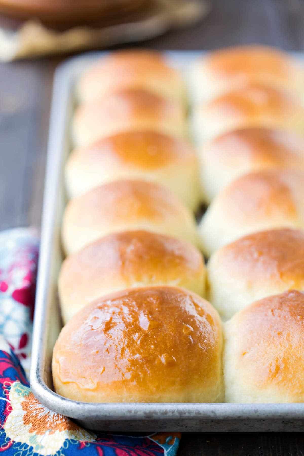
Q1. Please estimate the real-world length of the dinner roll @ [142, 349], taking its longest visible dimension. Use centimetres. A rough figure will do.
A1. Approximately 8 cm

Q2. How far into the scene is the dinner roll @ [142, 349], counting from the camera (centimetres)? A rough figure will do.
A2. Approximately 34 cm

